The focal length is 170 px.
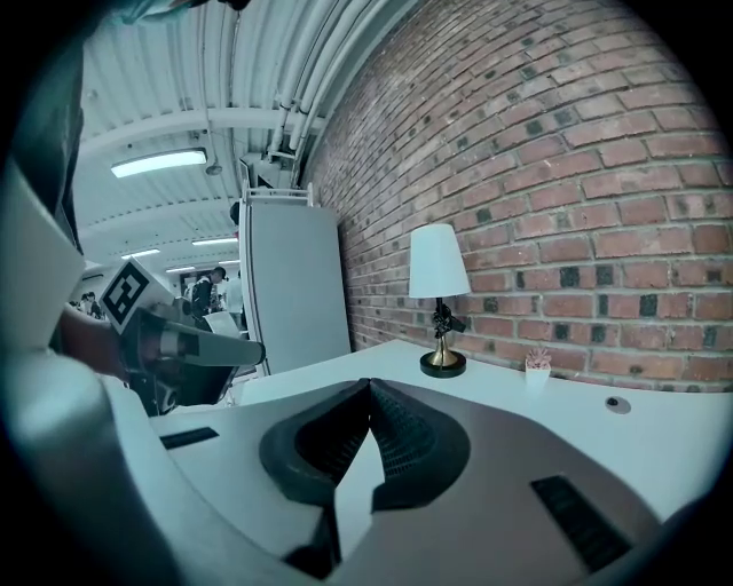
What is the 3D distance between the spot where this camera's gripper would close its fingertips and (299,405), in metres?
0.045

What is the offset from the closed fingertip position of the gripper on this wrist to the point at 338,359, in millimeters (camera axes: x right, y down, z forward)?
(-104, 183, 486)

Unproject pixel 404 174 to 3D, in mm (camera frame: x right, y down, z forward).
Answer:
(137, -462, 582)

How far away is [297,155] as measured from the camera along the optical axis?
5.017 feet

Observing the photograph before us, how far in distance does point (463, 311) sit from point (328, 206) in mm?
1285

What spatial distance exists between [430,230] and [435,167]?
28.3 centimetres

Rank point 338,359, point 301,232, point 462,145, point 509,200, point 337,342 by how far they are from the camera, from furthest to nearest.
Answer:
point 337,342
point 301,232
point 338,359
point 462,145
point 509,200

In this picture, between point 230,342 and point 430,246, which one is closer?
point 230,342

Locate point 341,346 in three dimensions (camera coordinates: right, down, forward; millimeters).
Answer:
(-169, 321, 1034)

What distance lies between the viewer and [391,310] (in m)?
0.773

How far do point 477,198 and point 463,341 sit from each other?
41.2 cm

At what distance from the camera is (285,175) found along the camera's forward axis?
1.889m

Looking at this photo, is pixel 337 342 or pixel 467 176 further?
pixel 337 342

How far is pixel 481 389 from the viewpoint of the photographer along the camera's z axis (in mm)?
320

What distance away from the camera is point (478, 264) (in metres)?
0.417

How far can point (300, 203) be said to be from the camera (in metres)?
1.412

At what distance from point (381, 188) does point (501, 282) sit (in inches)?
24.73

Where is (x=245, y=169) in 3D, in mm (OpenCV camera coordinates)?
(-1527, -1539, 1592)

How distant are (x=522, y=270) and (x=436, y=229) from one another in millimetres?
226

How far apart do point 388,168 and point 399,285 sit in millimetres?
513

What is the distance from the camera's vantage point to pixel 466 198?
0.408m

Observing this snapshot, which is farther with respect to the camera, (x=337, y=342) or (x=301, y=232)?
(x=337, y=342)

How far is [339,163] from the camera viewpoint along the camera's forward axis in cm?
104.9

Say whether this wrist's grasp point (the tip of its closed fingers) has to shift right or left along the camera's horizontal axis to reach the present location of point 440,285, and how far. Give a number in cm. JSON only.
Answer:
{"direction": "right", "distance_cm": 16.6}

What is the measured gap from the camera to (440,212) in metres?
0.490

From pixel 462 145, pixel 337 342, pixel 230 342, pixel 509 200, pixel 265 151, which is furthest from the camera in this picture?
pixel 265 151

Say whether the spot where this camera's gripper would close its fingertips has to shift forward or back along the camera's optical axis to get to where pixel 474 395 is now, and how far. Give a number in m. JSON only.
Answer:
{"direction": "forward", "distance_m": 0.202}
